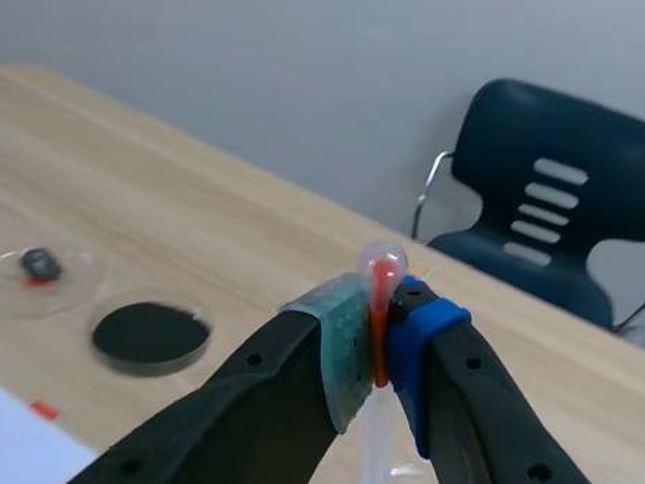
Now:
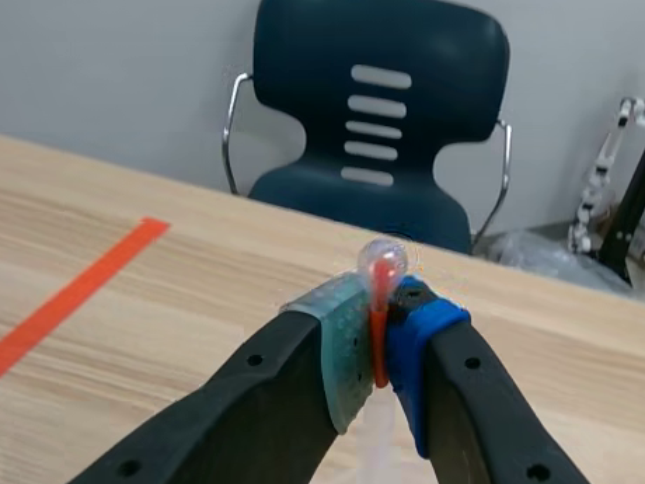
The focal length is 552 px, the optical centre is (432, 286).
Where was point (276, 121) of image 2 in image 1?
[461, 194]
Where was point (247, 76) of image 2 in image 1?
[448, 154]
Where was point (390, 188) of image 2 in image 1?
[545, 267]
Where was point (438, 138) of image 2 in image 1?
[600, 231]
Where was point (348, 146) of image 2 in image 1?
[515, 225]
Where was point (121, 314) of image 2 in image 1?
hidden
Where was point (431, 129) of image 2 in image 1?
[595, 223]
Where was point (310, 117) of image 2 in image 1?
[490, 195]
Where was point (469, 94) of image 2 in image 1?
[638, 199]
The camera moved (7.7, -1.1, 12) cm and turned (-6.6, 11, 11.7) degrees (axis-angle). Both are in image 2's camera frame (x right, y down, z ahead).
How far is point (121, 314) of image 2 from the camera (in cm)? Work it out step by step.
In image 1: hidden, so can't triangulate
Depth ≈ 35.7 cm
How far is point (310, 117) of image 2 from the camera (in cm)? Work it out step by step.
In image 1: (490, 195)
Lens distortion: small
Without the rotation = (490, 195) rotated by (6.6, -11, -11.7) degrees = (358, 129)
Shift in x = 358 - 310 = 48 px
Pixels from centre = 358 - 432 = -74 px
Depth = (focal length · move right - pixels from centre · move ahead) / shift = (552 · 7.7 - (-74) · 12) / 48 = (4250.4 - (-888)) / 48 = 5138.4 / 48 = 107.0 cm
